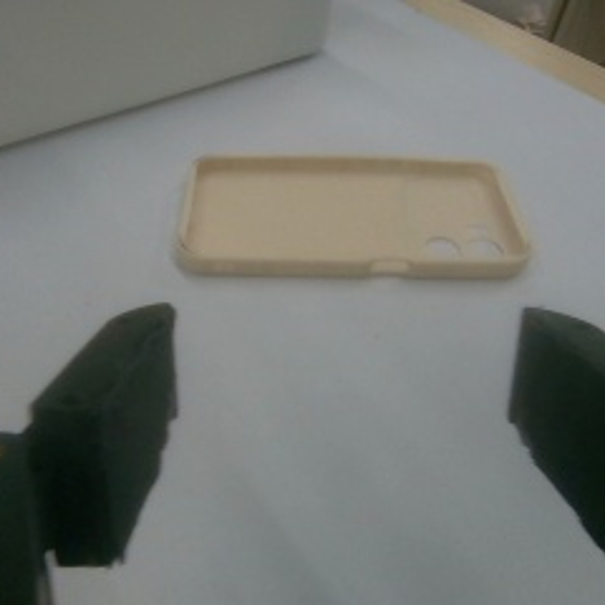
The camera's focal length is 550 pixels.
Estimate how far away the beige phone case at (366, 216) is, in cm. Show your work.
Physical size ≈ 16.8 cm
Endpoints: (182, 216), (518, 216)
Size in the image = 518 − 182 = 336 px
Distance from the camera = focal length × physical size ÷ size in the image = 550 × 16.8 ÷ 336 = 27.5 cm
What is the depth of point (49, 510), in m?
0.067
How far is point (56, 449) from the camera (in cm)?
6.7
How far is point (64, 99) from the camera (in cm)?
30.2
